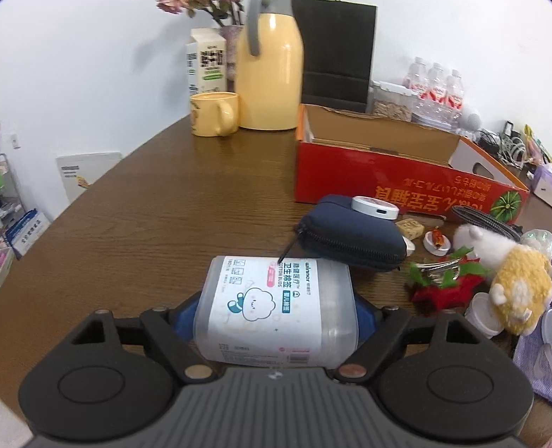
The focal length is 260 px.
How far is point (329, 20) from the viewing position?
1.567ft

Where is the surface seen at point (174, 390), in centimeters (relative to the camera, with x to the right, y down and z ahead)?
(-2.4, 4.0, 5.1)

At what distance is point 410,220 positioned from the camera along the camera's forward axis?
0.257m

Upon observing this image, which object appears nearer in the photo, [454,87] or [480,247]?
[480,247]

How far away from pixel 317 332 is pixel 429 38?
0.833 metres

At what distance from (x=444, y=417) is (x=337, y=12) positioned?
27.39 inches

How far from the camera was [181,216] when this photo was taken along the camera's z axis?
26.6cm

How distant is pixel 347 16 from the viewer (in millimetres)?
460

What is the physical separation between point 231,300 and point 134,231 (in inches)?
6.80

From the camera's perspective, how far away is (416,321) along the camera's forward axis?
0.281 feet

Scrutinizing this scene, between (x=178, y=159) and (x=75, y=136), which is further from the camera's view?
(x=75, y=136)

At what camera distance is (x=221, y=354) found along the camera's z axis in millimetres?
119

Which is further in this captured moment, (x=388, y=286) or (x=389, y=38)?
(x=389, y=38)

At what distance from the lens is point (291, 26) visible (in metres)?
0.413

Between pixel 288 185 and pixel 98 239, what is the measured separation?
9.16 inches

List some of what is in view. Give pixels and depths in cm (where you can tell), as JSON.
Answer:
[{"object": "navy zip pouch", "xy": [349, 234], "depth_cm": 14.5}, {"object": "white disc", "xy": [375, 206], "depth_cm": 19.4}, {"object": "red artificial flower", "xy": [445, 291], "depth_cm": 15.6}, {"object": "clear cotton-bud tub", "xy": [275, 305]}, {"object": "brown table", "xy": [155, 213], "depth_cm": 26.9}]

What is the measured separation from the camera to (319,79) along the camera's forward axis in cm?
56.8

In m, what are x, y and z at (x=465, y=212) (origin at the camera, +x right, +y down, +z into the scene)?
(0.190, -0.013, 0.216)
